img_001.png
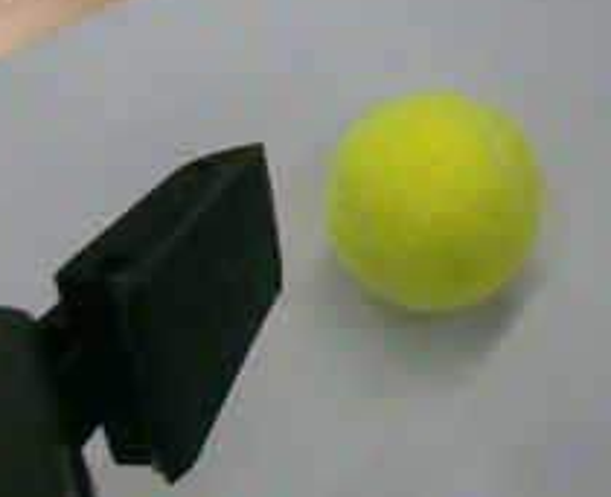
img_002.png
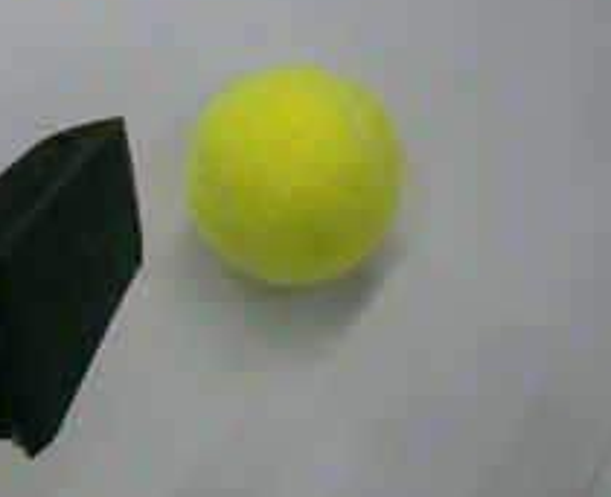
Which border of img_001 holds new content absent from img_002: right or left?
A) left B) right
A
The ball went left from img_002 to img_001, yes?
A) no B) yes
A
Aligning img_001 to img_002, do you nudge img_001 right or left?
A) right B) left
B
